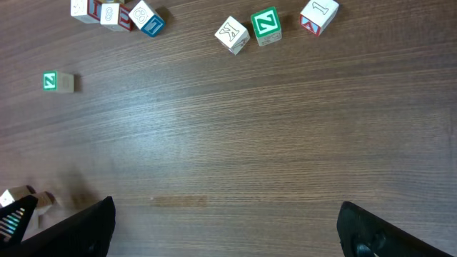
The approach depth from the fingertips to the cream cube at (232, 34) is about 0.230 m.
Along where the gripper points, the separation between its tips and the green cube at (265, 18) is 0.227 m.
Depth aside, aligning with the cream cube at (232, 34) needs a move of 0.006 m right and 0.058 m up.
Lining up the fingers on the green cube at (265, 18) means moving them 0.045 m right and 0.075 m up.
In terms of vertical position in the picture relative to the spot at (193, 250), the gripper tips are further up.
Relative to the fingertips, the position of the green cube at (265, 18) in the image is higher.
